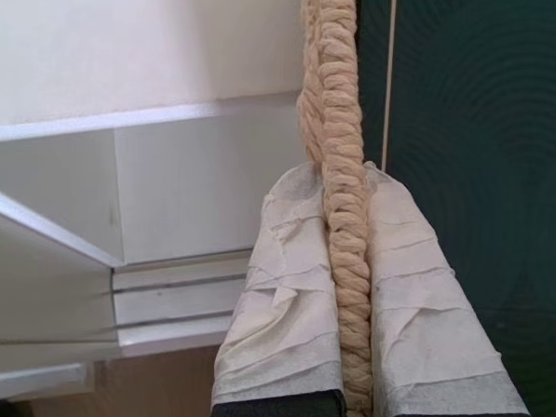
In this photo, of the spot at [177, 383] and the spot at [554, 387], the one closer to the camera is the spot at [554, 387].
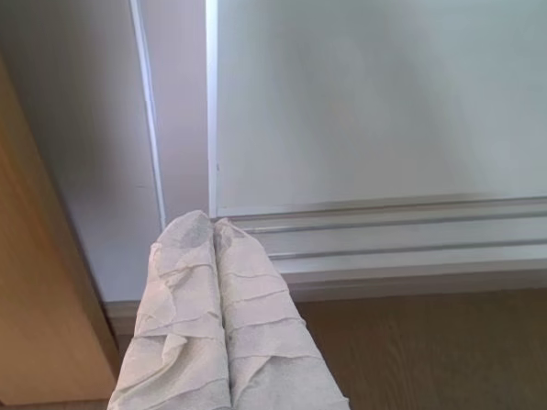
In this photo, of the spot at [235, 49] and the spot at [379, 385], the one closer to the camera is the spot at [379, 385].
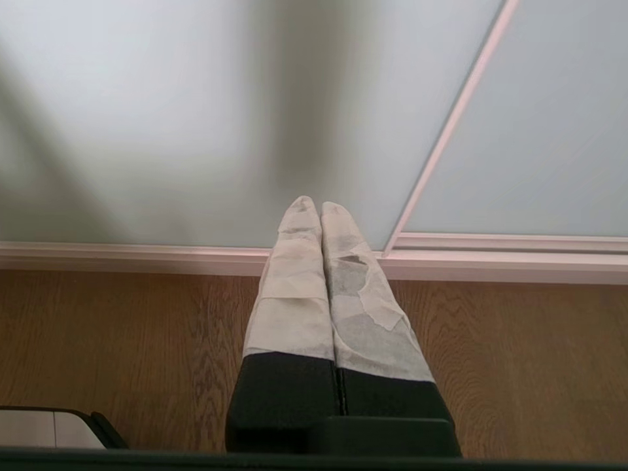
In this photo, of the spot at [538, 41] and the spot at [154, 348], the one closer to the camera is the spot at [538, 41].
